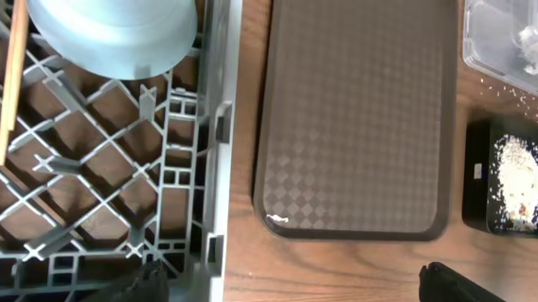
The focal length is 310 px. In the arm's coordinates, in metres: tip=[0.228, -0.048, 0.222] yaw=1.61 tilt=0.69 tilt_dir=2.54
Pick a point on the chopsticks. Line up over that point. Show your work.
Chopsticks: pixel (10, 85)
Where the gripper would land: (197, 226)
Error right in the picture ≈ -0.133 m
Error up in the picture ≈ 0.105 m
Picture right, in the arm's axes = (cos(yaw), sin(yaw)) = (cos(1.61), sin(1.61)) = (-0.039, 0.999)
Picture up, in the arm's axes = (-sin(yaw), cos(yaw)) = (-0.999, -0.039)
Move = error right · picture right + error up · picture up = -0.133 · (-0.039, 0.999) + 0.105 · (-0.999, -0.039) = (-0.100, -0.137) m
New position = tip + move = (0.228, -0.048) + (-0.100, -0.137) = (0.128, -0.185) m
Length of the move = √((-0.100)² + (-0.137)²) = 0.170 m
Lined up before the move (within 0.02 m)? 0.170 ≥ 0.02, so no
